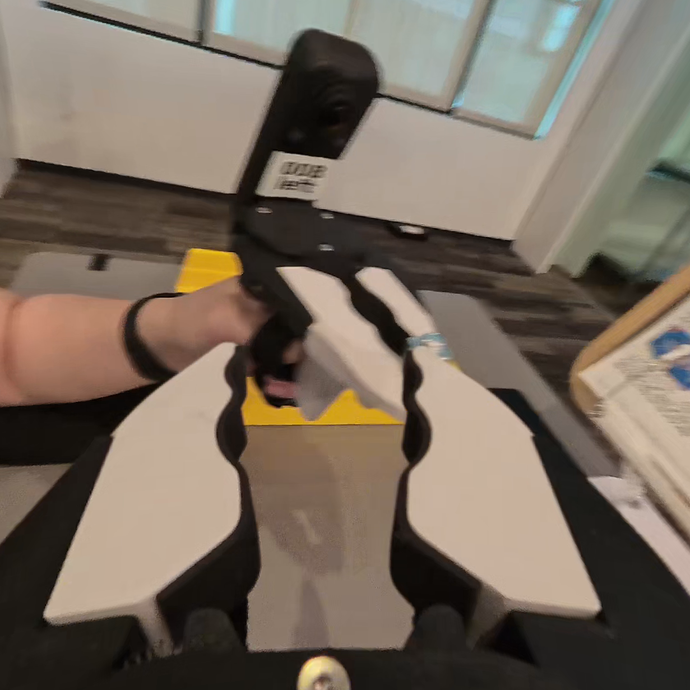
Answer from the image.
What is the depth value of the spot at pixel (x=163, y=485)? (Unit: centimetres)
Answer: Approximately 7.8 cm.
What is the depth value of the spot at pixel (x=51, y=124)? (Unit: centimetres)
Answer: Approximately 236.5 cm.
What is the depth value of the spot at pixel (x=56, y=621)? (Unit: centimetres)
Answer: Approximately 5.7 cm.
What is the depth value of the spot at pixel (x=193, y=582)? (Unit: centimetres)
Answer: Approximately 6.3 cm.
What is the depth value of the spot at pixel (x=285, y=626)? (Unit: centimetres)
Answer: Approximately 33.5 cm.
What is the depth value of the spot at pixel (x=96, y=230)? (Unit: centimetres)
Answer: Approximately 214.0 cm.
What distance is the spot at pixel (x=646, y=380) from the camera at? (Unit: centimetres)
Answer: Approximately 42.7 cm.
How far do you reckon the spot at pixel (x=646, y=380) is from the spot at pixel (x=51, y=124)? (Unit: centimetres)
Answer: Approximately 289.2 cm.
